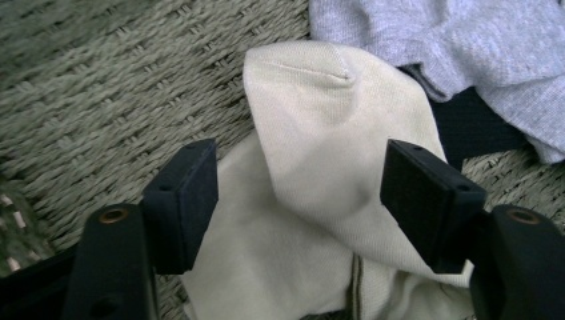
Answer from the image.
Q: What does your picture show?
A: It shows my open gripper above cream, grey and black pieces of fabric lying on a woven surface.
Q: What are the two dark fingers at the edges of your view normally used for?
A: Gripping and picking up objects.
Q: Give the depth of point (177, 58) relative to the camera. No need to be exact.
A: About 14 cm.
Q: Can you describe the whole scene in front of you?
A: My two dark gripper fingers are open over some cream fabric that looks like a sock. A light grey piece of fabric and some black fabric lie towards the upper right. Everything rests on a coarse woven surface that looks greyish green.
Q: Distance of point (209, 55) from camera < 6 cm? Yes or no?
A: No.
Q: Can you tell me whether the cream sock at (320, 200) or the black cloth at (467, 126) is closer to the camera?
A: The cream sock.
